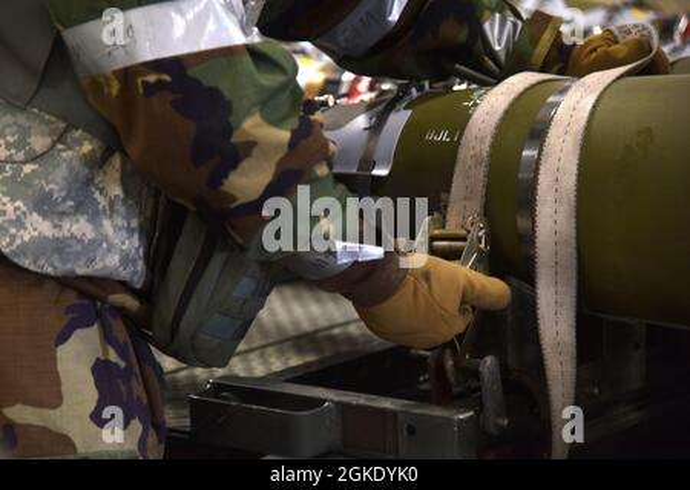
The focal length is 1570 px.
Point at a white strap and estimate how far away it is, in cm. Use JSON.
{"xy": [566, 233], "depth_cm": 200.6}
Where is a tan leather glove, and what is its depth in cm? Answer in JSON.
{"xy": [433, 303], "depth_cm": 193.7}
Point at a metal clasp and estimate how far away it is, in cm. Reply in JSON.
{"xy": [476, 245], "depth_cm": 208.9}
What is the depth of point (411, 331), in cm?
195.9
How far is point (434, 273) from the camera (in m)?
1.951
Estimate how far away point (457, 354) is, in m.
2.040
